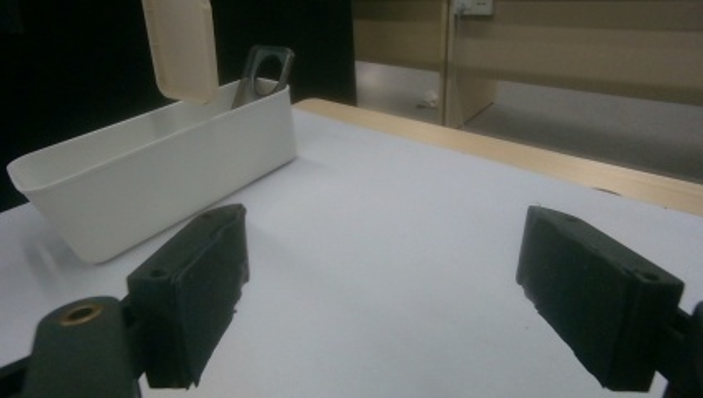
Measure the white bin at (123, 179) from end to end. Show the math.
Real size ≈ 25.3 cm
Endpoints: (44, 215), (292, 129)
Apparent size = sqrt((292 - 44)^2 + (215 - 129)^2) = 262 px
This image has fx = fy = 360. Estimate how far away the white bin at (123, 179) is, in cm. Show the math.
Depth = focal length * real size / apparent size = 360 * 25.3 / 262 = 34.8 cm
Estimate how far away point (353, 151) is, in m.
0.48
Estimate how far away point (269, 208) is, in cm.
39.3
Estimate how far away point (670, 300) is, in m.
0.06
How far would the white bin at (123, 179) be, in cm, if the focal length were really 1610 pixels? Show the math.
Depth = focal length * real size / apparent size = 1610 * 25.3 / 262 = 155.5 cm
